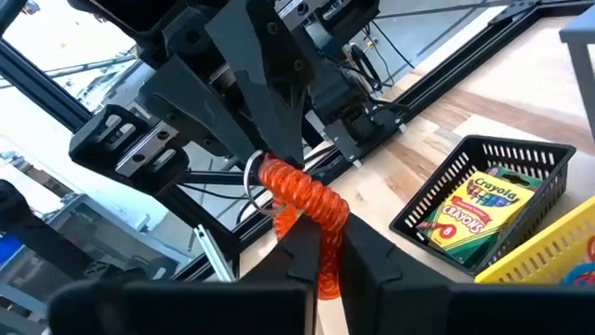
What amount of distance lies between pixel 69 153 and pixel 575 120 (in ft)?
1.601

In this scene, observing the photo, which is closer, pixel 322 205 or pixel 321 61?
pixel 322 205

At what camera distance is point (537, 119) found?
1.275ft

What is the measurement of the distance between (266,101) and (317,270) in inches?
3.01

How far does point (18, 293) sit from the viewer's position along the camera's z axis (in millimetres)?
1145

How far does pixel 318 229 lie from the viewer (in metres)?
0.087

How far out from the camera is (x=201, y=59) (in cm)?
15.0

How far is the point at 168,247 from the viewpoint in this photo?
1.638 metres

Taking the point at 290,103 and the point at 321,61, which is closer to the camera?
the point at 290,103

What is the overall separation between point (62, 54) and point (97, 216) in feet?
9.460

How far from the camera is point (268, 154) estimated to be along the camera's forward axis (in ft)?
0.372

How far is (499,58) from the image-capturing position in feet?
1.758

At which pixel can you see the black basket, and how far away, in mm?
(545,159), 296 mm

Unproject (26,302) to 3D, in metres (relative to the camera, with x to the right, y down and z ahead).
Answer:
(-1.047, 0.512, 1.153)

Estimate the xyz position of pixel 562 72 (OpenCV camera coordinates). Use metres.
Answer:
(0.368, -0.135, 0.418)

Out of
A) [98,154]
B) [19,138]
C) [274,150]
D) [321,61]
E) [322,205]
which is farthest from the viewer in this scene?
[19,138]

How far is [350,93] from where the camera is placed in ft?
1.693

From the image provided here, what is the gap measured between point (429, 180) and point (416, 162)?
0.435 feet
